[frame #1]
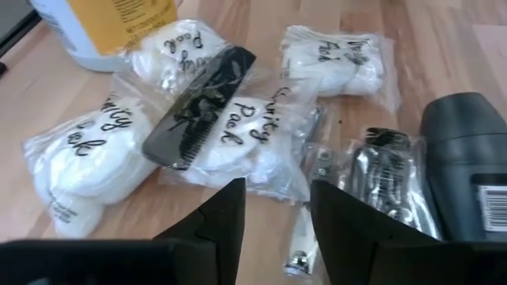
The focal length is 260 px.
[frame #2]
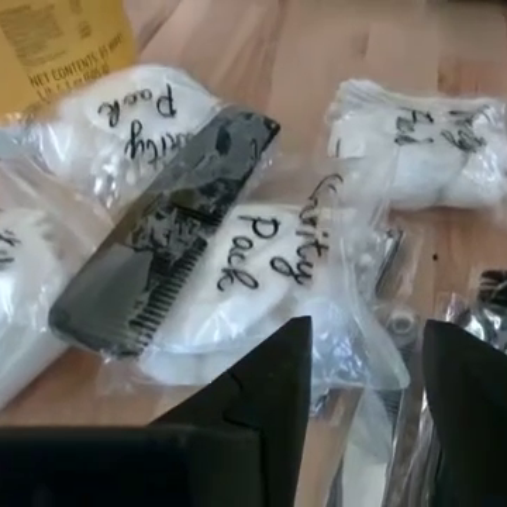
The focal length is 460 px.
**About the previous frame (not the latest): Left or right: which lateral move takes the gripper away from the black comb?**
Right.

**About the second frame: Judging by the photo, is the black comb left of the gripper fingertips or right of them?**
Left.

